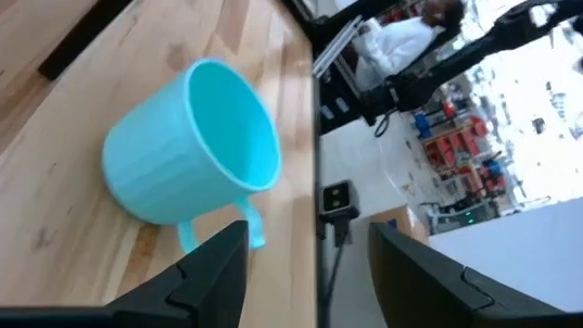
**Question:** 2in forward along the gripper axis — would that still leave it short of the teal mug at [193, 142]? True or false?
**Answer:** True

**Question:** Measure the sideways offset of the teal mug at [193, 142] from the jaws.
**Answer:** Left 0.056m

